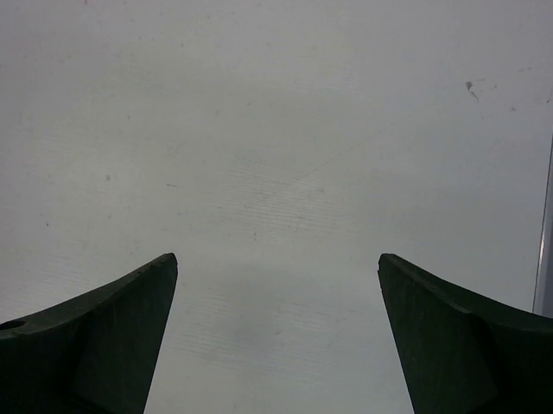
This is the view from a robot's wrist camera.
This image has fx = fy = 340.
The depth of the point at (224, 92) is 35.0cm.
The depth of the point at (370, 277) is 34.6cm.
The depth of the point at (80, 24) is 34.4cm.
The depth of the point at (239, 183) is 34.3cm.
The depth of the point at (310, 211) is 34.6cm.
